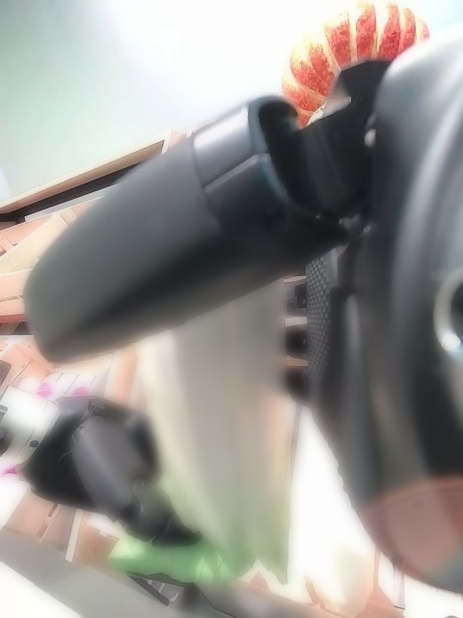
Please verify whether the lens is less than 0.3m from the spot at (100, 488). Yes.
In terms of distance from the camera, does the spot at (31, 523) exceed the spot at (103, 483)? Yes.
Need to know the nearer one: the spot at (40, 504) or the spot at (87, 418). spot at (87, 418)
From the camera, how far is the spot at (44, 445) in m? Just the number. 0.223
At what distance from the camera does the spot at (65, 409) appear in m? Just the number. 0.235
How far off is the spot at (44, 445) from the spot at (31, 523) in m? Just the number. 0.364
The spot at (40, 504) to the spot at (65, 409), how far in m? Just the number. 0.367
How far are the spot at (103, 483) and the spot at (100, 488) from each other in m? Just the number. 0.004
